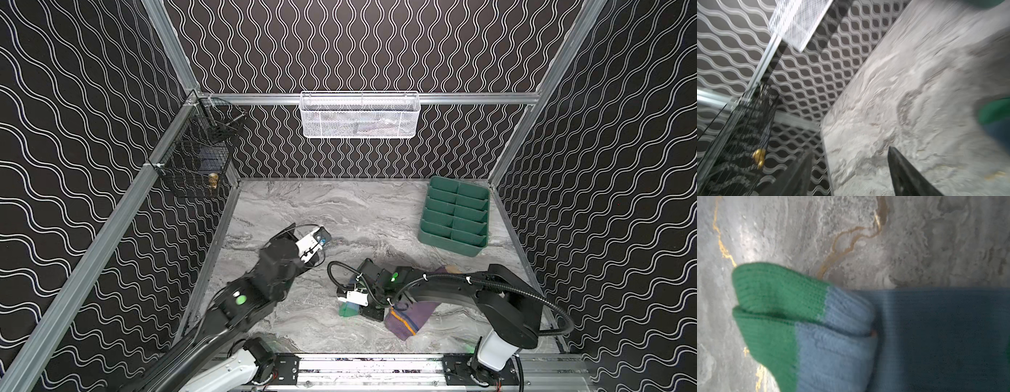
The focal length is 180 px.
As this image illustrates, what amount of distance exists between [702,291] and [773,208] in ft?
0.207

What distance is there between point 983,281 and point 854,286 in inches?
2.70

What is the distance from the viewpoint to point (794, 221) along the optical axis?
0.101 m

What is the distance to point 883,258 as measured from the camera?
107 mm

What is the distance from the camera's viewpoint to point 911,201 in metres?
0.108

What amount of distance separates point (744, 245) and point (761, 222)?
0.62 inches

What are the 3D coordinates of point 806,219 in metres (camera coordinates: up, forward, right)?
(0.039, 0.101, -0.027)

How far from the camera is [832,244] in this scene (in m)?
0.103

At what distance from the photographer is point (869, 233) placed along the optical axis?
10.6cm

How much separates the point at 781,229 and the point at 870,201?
5.1cm

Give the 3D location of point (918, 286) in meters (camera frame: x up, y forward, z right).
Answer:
(0.004, 0.110, 0.034)

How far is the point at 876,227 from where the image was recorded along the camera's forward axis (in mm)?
106

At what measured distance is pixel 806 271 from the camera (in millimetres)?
102

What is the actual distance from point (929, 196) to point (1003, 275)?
5.6cm

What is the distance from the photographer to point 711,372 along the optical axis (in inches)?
3.74

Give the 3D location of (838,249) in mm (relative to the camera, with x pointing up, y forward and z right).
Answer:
(23, 104, -9)

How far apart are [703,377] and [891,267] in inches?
5.11

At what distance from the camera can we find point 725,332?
0.315 ft
